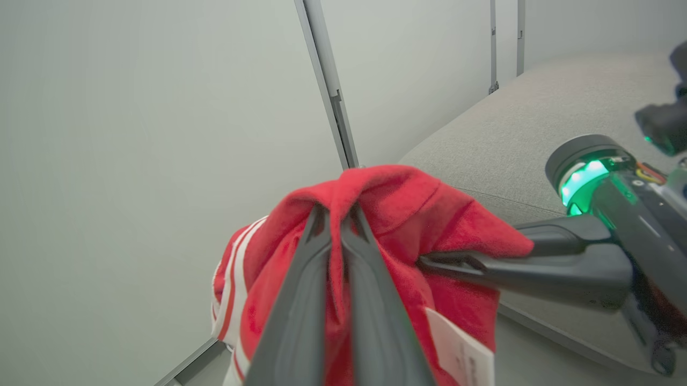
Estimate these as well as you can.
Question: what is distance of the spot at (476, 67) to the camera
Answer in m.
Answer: 1.276 meters

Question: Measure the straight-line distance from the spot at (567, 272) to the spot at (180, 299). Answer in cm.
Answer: 70.1 centimeters

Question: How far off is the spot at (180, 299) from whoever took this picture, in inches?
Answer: 22.8 inches

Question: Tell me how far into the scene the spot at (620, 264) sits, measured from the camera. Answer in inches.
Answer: 3.7 inches

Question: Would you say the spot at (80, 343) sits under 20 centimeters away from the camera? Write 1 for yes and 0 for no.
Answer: 0

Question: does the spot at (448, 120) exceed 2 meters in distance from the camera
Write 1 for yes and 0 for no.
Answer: 0

